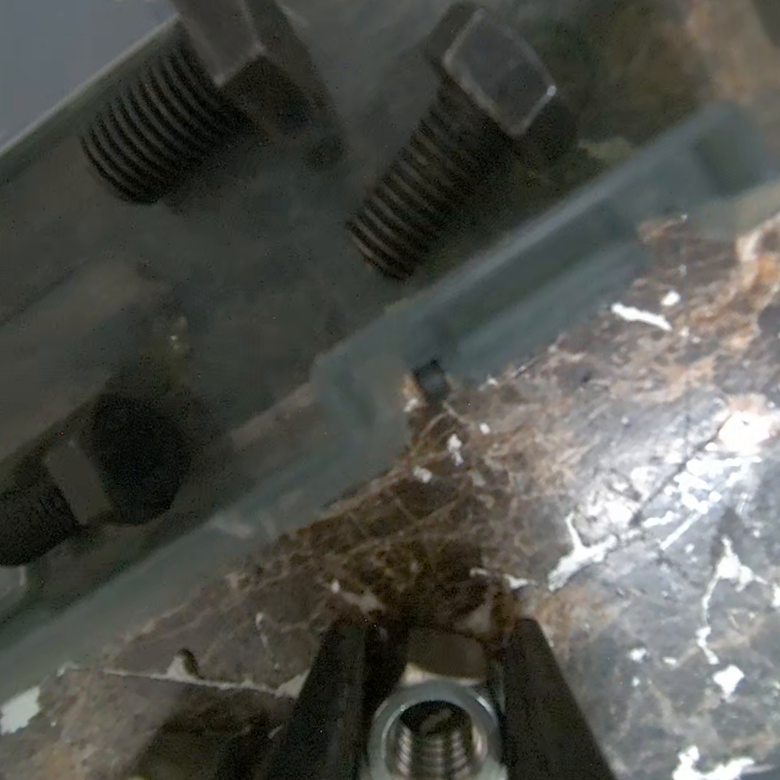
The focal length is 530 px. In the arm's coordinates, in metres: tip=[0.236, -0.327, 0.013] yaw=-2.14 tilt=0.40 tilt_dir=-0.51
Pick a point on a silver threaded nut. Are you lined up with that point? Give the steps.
Silver threaded nut: pixel (434, 748)
Going straight down, the gripper lands at: (428, 657)
Gap right in the image ~ 0.001 m
Gap up in the image ~ -0.011 m
Image right, in the arm's axes = (cos(yaw), sin(yaw)) = (cos(-2.14), sin(-2.14)) = (-0.539, -0.842)
Image up, in the arm's axes = (-sin(yaw), cos(yaw)) = (0.842, -0.539)
Move = gap right * image right + gap up * image up = 0.001 * (-0.539, -0.842) + (-0.011) * (0.842, -0.539) = (-0.010, 0.005) m
Goal = tip + move = (0.236, -0.327) + (-0.010, 0.005) = (0.226, -0.322) m
Distance to move = sqrt((-0.010)**2 + 0.005**2) = 0.011 m
Lined up (within 0.02 m)? 0.011 < 0.02, so yes
